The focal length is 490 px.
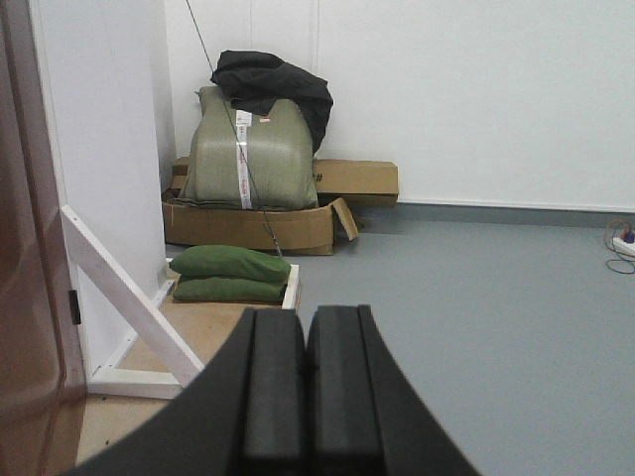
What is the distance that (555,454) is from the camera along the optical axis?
1.282 m

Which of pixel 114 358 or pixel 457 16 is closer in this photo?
pixel 114 358

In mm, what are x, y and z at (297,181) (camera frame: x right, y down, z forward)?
(-40, -159, 2262)

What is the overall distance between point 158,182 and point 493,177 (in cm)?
184.1

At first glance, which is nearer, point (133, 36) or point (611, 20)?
point (133, 36)

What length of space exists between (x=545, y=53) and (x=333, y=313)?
9.241ft

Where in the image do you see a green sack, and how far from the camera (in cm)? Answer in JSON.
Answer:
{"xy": [248, 149], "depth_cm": 226.3}

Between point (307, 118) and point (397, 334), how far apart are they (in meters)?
1.209

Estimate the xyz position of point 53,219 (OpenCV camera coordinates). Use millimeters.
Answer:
(-588, 7, 1156)

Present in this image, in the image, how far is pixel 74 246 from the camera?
1271mm

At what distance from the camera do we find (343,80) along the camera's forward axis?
2.634 metres

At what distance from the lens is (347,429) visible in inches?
3.26

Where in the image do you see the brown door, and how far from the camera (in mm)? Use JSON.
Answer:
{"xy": [25, 297], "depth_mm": 909}

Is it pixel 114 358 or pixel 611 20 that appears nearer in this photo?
pixel 114 358

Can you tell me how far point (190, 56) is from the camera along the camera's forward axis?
2.670 meters

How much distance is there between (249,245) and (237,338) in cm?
228.0

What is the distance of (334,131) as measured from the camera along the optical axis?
2.738 metres

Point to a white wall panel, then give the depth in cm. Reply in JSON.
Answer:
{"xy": [103, 178], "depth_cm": 146.3}

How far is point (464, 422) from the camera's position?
1.380 m

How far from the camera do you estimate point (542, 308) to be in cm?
197.6
